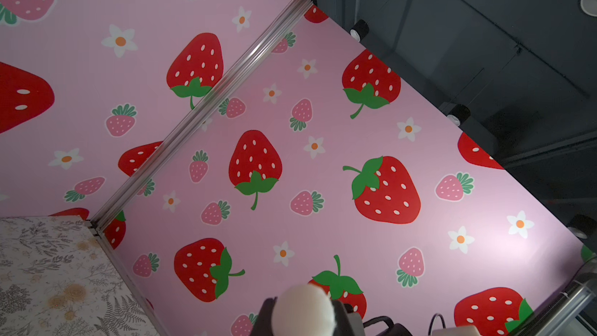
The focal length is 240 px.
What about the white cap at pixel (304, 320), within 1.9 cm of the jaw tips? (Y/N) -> N
